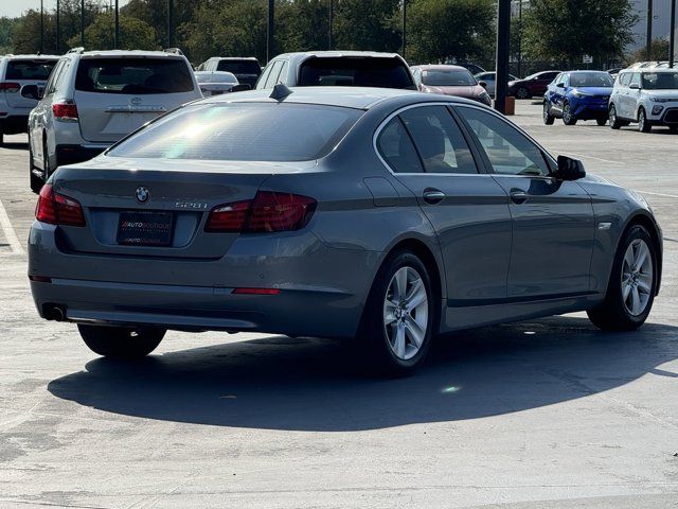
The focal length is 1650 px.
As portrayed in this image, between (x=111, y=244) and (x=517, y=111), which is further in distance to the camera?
(x=517, y=111)

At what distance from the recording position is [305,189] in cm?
796

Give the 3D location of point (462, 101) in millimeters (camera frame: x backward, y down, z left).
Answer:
(-9445, -875, -705)

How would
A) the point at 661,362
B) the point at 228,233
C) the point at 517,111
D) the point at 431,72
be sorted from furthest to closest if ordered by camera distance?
the point at 517,111 > the point at 431,72 > the point at 661,362 > the point at 228,233

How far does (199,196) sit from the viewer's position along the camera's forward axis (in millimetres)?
7965

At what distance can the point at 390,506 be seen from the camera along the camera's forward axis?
5.84m

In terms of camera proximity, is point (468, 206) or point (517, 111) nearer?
point (468, 206)

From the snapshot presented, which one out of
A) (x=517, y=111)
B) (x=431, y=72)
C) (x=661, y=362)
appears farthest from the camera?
(x=517, y=111)

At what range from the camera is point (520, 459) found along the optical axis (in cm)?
668

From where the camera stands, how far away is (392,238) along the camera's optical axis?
832cm

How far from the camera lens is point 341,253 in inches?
318

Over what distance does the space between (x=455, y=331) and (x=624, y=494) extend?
3000mm

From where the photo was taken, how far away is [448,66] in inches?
1876

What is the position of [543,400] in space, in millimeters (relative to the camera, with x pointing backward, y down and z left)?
(-8062, 711, -1000)

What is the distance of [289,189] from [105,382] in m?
1.44

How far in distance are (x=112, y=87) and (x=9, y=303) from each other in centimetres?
884

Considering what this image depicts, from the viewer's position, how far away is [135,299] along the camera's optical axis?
26.4ft

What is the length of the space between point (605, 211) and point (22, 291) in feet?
14.3

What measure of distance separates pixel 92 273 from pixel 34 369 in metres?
0.86

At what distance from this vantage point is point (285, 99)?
909cm

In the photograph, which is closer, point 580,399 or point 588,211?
point 580,399

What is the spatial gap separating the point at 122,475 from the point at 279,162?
2393mm

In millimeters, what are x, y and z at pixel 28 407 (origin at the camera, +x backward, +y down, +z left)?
(-7664, 710, 1442)
